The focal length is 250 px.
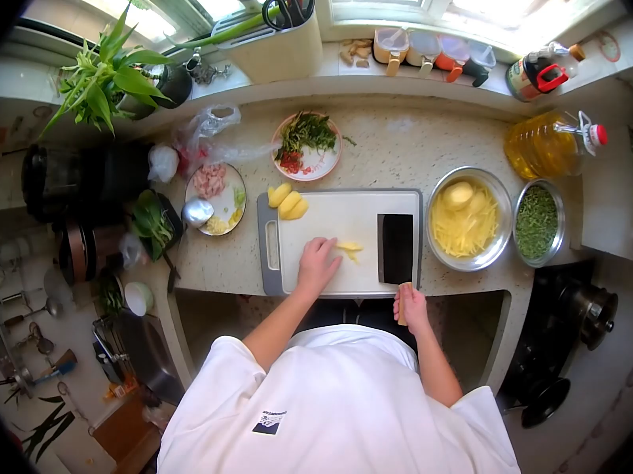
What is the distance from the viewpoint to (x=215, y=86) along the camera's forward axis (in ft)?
1.554

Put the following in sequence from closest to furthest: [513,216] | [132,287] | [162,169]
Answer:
[513,216], [162,169], [132,287]

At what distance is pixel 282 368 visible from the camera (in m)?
0.363

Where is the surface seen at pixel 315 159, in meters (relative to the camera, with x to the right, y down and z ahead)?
(-0.004, -0.199, 0.608)

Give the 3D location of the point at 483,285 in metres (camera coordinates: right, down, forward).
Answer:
(0.496, 0.149, 0.597)

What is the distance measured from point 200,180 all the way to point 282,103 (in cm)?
30.9

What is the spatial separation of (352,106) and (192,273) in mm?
694

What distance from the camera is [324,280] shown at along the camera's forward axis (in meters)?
0.576

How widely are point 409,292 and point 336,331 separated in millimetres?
201

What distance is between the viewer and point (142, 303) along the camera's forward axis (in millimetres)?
688

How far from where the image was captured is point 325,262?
582 mm

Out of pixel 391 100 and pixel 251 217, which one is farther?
pixel 251 217

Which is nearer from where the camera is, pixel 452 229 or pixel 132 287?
pixel 452 229

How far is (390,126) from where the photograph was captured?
1.886 ft

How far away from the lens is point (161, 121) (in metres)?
0.584

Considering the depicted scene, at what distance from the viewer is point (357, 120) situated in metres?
0.586

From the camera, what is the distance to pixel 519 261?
564mm

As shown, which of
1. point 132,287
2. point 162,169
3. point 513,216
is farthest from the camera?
point 132,287

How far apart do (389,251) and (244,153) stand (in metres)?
0.444

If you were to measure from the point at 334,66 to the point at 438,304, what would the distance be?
58.22 inches

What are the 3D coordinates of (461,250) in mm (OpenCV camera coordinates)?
(371, 38, 546)

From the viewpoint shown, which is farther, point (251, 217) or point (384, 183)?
point (251, 217)

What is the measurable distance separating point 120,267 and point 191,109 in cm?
69.8
